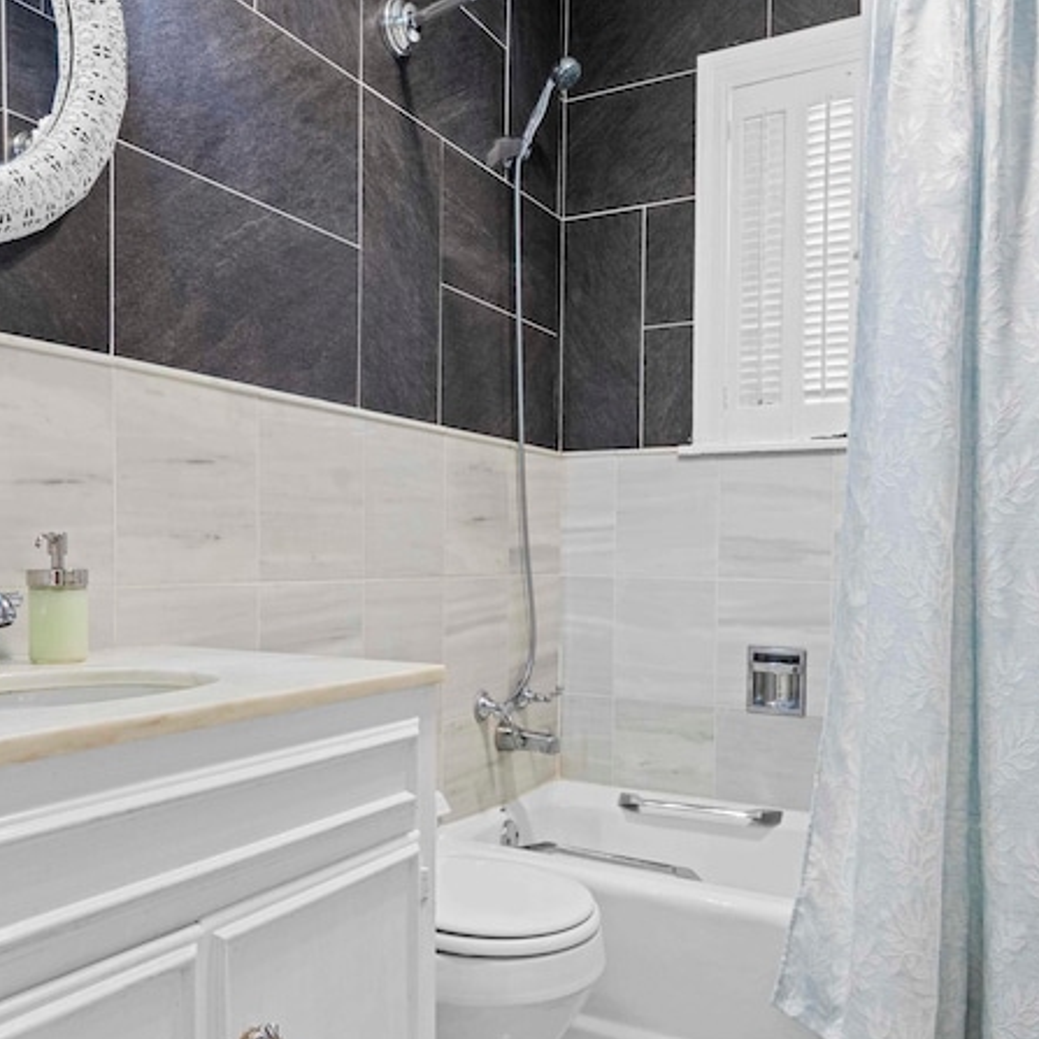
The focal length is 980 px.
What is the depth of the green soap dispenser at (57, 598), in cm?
118.5
